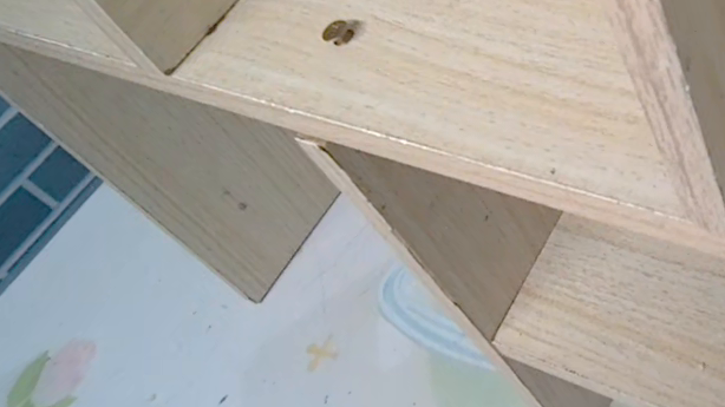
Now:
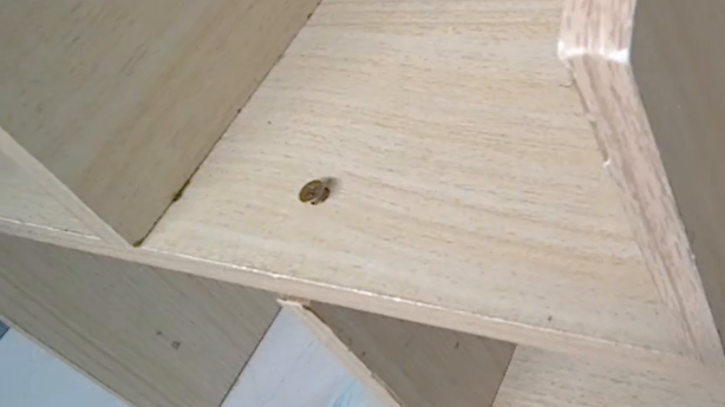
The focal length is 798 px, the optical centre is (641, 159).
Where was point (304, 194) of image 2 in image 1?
[327, 33]
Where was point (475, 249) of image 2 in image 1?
[488, 97]
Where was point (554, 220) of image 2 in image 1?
[572, 73]
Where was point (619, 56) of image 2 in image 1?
out of view
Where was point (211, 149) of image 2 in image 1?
out of view
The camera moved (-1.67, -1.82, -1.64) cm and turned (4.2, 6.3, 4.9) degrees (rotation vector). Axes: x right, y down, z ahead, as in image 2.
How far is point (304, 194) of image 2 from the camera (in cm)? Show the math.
Match in image 1: (327, 33)
Lens distortion: small, but non-square pixels can throw off triangulation
Depth by eye ≈ 23.5 cm
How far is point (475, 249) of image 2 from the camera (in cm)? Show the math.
Match in image 1: (488, 97)
Lens distortion: small
Corrected for the turn = (488, 97) rotated by (-4.2, -6.3, -4.9) degrees = (393, 172)
Parallax in x = 393 - 475 = -82 px
Pixels from centre = 393 - 641 = -248 px
Depth = (focal length · move right - pixels from centre · move ahead) / parallax = (798 · (-1.67) - (-248) · (-1.64)) / (-82) = (-1332.66 - 406.72) / (-82) = -1739.38 / (-82) = 21.2 cm
